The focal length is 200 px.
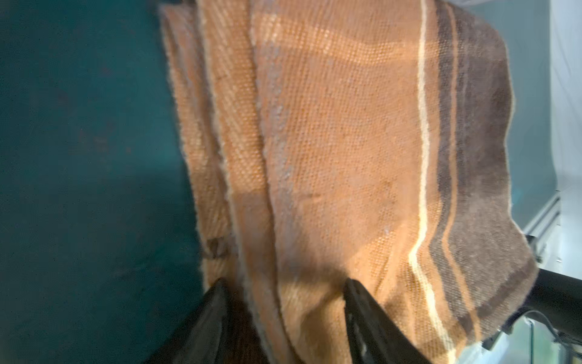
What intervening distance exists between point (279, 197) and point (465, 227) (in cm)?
14.3

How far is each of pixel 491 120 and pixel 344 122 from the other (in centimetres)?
13.4

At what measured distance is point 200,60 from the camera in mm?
74

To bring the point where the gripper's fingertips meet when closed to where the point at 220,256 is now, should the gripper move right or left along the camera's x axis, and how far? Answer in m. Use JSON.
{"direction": "left", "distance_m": 0.029}

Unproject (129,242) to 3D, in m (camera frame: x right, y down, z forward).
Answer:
(-0.062, 0.023, 0.078)

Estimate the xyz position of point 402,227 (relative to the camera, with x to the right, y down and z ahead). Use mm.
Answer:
(67, 27, 120)

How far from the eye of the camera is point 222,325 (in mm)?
80

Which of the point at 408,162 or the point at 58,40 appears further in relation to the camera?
the point at 408,162

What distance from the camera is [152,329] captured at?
8.3cm

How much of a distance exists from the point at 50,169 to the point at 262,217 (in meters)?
0.073

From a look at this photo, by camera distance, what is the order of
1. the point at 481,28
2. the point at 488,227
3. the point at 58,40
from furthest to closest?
the point at 488,227
the point at 481,28
the point at 58,40

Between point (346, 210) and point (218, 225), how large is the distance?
5.9 centimetres

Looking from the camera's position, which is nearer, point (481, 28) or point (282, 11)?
point (282, 11)

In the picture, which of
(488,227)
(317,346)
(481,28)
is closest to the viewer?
(317,346)

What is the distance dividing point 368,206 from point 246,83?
0.079 m

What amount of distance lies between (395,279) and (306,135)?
0.105m

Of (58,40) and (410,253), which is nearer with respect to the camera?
(58,40)

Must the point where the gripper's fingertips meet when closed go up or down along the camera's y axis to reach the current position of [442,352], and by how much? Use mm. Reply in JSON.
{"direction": "down", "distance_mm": 55}

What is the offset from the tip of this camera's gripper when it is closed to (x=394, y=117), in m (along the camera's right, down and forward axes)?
(0.052, -0.079, 0.005)

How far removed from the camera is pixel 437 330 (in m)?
0.133

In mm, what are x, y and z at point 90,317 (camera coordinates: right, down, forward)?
(-73, 47, 74)

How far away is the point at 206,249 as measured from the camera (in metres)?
0.085

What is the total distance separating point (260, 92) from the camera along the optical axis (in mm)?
75

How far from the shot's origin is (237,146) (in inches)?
3.09

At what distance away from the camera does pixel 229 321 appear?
89mm

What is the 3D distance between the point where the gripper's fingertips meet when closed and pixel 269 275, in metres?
0.018

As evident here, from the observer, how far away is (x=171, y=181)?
0.084 metres
